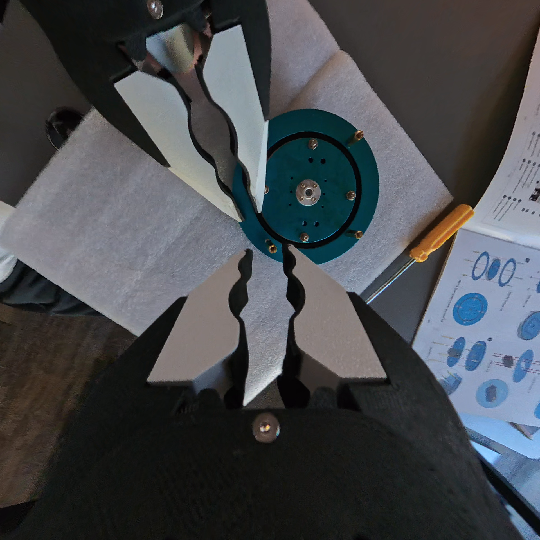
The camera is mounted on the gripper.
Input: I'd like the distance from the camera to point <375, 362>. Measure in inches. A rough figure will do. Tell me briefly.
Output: The z-distance from the camera to point <375, 362> is 3 inches.
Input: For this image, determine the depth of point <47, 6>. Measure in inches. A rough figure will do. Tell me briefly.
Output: The distance from the camera to point <47, 6> is 3 inches.
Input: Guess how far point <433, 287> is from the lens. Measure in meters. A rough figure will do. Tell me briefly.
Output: Looking through the camera, point <433, 287> is about 0.25 meters away.
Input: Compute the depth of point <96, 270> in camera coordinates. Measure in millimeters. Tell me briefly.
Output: From the lens, point <96, 270> is about 201 millimeters away.
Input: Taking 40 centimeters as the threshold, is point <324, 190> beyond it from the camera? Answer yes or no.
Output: no
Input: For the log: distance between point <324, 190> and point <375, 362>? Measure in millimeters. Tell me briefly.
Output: In the real scene, point <324, 190> and point <375, 362> are separated by 150 millimeters, point to point.
